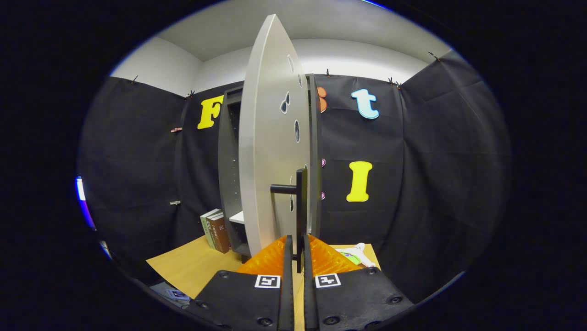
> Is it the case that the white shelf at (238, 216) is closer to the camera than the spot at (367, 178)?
yes
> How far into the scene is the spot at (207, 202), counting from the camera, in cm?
99.9cm
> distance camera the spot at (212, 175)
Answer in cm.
98.2cm
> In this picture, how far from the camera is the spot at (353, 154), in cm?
88.6cm
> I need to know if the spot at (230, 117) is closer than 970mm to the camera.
yes
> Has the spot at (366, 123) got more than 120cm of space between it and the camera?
no
